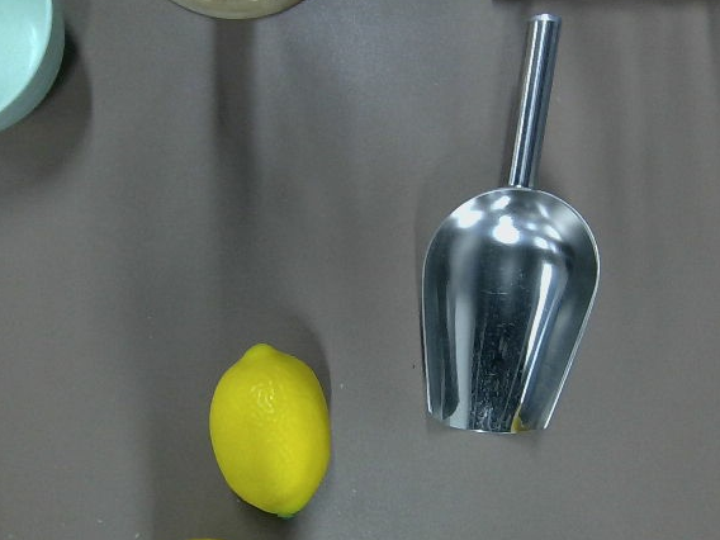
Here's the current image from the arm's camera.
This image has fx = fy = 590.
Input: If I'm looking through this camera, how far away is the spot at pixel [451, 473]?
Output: approx. 36cm
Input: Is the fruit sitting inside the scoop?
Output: No, it's beside it
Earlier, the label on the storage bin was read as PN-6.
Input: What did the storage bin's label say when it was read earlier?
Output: PN-6
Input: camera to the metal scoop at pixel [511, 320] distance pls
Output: approx. 33cm
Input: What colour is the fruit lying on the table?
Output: Bright yellow
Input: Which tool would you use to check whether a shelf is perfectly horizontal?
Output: A spirit level
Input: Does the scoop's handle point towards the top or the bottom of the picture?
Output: Towards the top
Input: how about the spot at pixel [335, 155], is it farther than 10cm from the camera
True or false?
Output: true
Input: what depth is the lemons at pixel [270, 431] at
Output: approx. 30cm
